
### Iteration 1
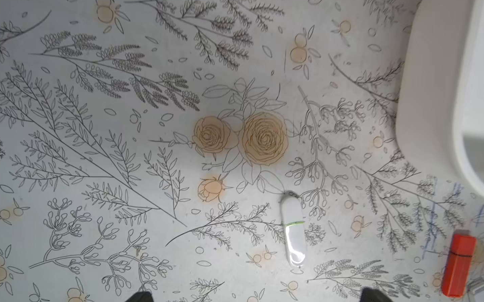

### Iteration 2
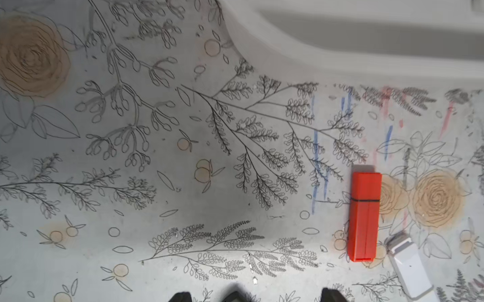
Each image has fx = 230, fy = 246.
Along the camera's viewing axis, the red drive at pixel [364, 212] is 140 mm out.
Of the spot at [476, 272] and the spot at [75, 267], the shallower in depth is the spot at [75, 267].
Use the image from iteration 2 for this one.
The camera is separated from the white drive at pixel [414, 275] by 145 mm.
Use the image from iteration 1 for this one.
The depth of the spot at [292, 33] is 176 mm.
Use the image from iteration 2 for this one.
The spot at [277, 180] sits 142 mm from the camera.
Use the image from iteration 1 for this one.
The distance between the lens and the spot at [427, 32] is 155 mm.
